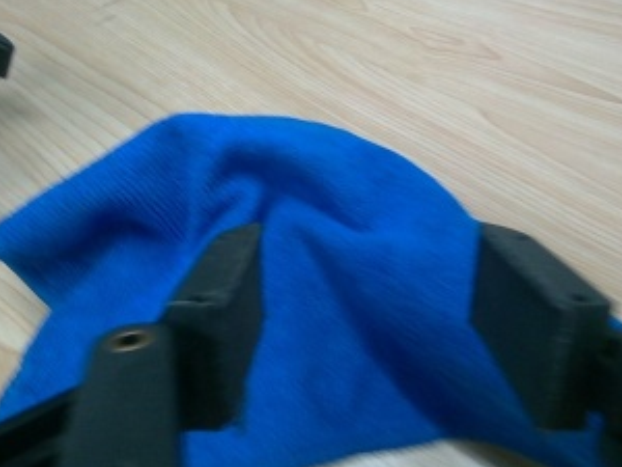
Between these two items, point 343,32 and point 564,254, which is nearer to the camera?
point 564,254

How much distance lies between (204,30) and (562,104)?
0.758ft

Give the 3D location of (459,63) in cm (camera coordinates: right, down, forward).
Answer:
(8.8, -10.0, 26.0)

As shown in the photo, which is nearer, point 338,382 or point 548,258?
point 548,258

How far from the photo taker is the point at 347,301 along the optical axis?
160mm

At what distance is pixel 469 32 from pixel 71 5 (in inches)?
11.62

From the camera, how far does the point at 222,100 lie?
10.20 inches

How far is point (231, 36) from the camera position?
11.82 inches

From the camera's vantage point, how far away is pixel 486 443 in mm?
141

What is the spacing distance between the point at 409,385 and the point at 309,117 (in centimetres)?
15.1

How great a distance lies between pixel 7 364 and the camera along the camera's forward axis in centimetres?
17.4

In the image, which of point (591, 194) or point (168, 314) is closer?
point (168, 314)

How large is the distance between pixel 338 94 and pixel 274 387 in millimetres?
166

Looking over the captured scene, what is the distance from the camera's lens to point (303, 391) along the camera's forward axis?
0.497 ft

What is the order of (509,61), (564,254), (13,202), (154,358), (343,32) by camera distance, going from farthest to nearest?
1. (343,32)
2. (509,61)
3. (13,202)
4. (564,254)
5. (154,358)

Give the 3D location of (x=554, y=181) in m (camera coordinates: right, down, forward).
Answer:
(0.112, -0.024, 0.201)

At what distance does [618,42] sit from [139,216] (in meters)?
0.285

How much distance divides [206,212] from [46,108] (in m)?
0.158

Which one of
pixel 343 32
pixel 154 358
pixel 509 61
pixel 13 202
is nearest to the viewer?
pixel 154 358

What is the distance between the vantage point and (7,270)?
0.201 m

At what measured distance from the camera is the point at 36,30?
330 millimetres

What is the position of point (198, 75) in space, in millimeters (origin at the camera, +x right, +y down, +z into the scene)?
(-69, -96, 276)

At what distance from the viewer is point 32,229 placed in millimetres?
176
